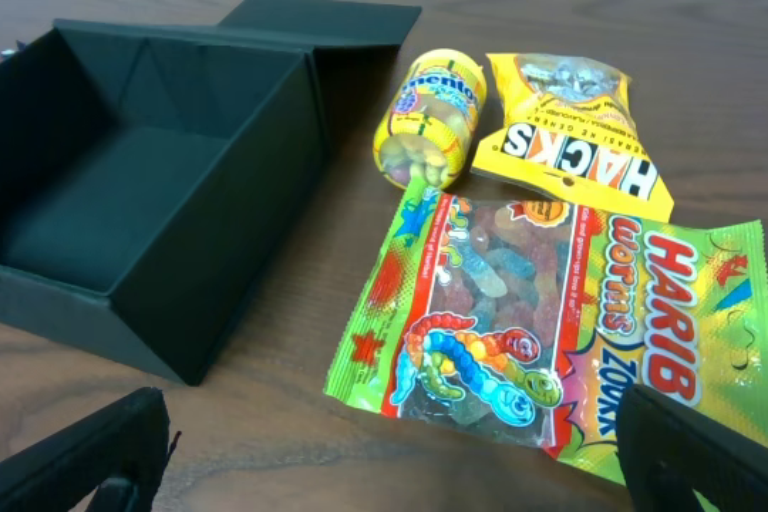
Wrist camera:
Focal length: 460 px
How far apart are the jaw tips and the packet at (492, 279) in cm? Return JSON.
=> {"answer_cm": 13.4}
